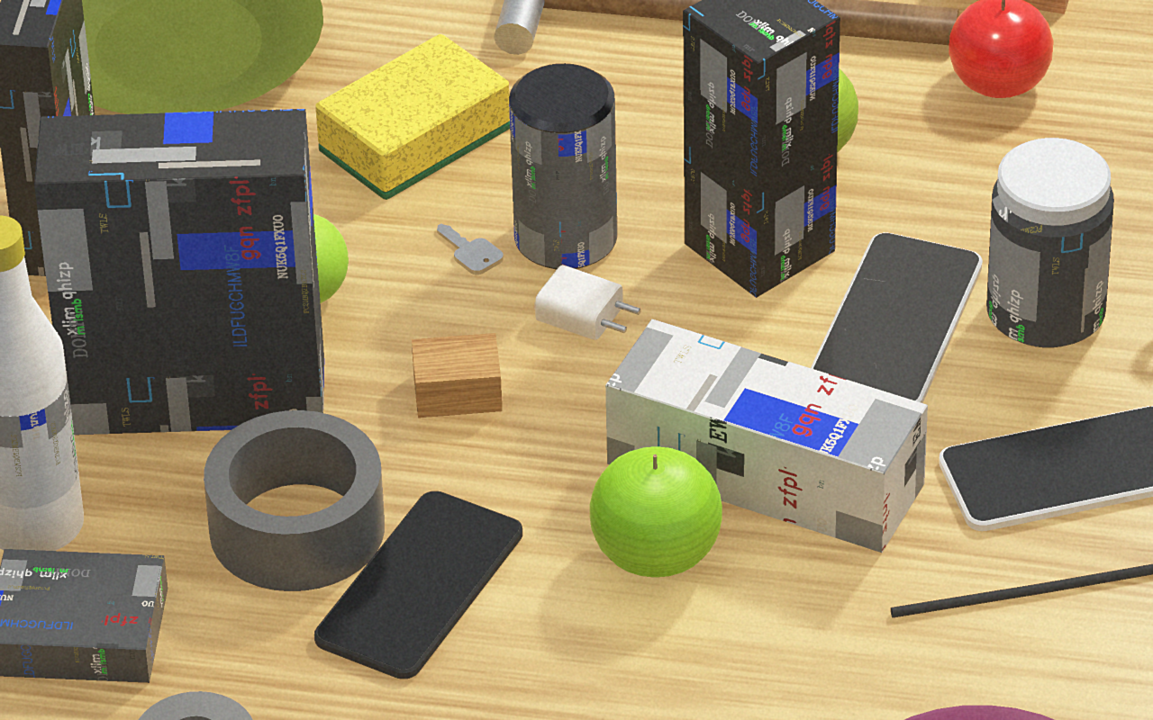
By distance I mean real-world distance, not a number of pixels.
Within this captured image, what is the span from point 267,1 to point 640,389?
1.690 ft

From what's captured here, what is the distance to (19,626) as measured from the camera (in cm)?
283.2

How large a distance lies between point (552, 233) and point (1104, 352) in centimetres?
35.3

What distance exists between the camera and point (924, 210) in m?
3.130

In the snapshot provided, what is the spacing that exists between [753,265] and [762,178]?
7.1 cm

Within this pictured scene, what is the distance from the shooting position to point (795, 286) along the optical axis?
10.100 ft

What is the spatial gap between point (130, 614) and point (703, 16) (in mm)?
510

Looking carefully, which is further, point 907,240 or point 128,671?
point 907,240

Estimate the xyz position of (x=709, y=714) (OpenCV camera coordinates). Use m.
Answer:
(0.077, 0.204, 2.810)

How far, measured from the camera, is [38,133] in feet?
9.897

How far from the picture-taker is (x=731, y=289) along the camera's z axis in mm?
3078

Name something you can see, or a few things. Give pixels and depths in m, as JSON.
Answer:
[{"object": "phone", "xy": [899, 314], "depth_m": 3.045}]

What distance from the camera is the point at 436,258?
3.105 metres

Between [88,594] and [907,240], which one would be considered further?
[907,240]

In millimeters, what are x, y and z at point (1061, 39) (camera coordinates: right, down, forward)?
(323, -214, 3254)

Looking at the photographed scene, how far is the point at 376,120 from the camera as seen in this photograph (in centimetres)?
314.3

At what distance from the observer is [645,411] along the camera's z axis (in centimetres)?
291.7
